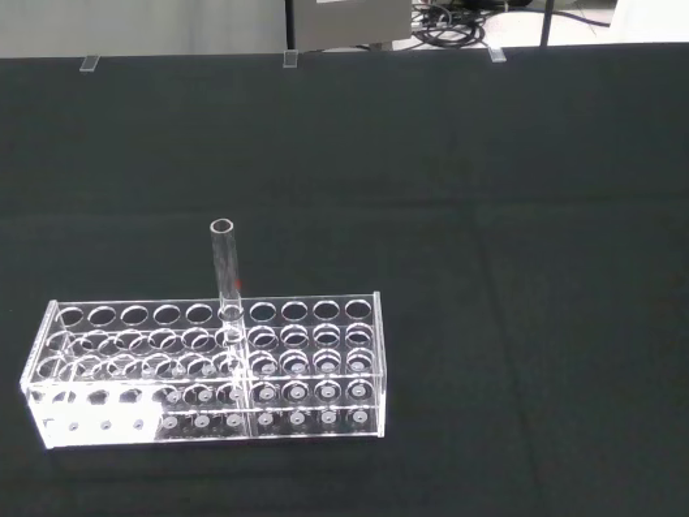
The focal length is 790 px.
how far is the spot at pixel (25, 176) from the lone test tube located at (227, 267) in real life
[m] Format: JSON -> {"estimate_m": 0.392}
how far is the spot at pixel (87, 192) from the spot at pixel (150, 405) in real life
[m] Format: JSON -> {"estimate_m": 0.315}
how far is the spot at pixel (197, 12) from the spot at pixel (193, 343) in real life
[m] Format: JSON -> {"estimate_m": 1.310}
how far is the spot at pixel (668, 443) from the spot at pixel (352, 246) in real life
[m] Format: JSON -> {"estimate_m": 0.320}
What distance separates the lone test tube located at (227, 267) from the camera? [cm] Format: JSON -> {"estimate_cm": 56.1}
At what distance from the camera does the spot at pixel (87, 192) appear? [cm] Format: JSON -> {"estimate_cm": 82.5}
